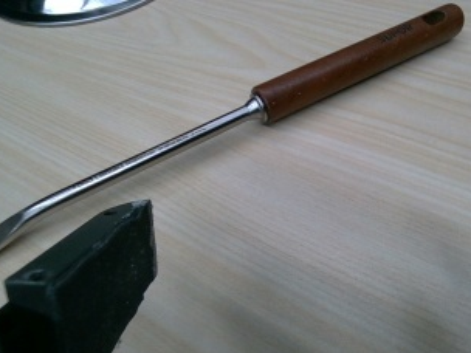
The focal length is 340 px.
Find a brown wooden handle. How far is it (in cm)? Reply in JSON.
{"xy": [293, 90], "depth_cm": 15.1}
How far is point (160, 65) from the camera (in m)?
0.186
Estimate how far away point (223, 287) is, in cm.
11.7
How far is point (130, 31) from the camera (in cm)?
20.5
